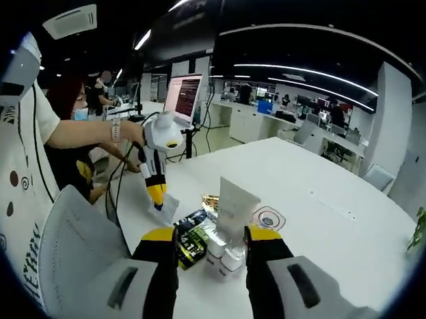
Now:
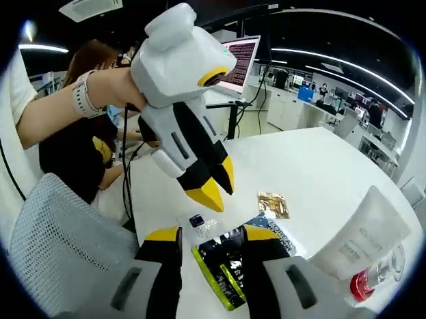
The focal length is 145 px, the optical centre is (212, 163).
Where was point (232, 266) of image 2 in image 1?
[182, 241]
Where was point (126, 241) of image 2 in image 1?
[115, 231]
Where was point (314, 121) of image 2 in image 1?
[275, 131]
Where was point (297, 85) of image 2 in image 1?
[261, 97]
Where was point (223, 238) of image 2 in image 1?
[175, 224]
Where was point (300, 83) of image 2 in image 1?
[263, 95]
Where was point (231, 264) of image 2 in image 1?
[181, 240]
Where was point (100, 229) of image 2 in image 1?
[99, 222]
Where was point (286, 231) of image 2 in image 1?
[222, 219]
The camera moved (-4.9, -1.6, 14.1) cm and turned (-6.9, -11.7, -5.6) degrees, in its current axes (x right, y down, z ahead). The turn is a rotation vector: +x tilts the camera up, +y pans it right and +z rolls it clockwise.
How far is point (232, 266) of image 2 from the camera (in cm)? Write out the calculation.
Match in image 1: (182, 241)
Lens distortion: too large to triangulate
Estimated depth: about 16.6 cm
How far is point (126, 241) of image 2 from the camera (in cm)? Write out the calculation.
Match in image 1: (115, 231)
Lens distortion: too large to triangulate
Estimated depth: about 17.3 cm
